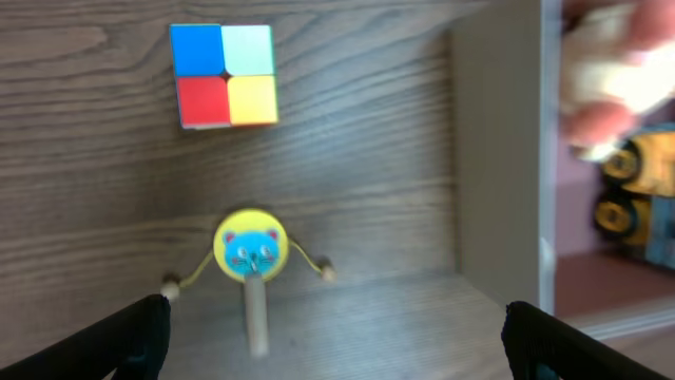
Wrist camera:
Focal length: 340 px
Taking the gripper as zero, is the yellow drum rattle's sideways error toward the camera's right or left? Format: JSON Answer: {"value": "left"}
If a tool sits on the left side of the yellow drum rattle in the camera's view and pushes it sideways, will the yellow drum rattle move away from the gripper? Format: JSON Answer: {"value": "no"}
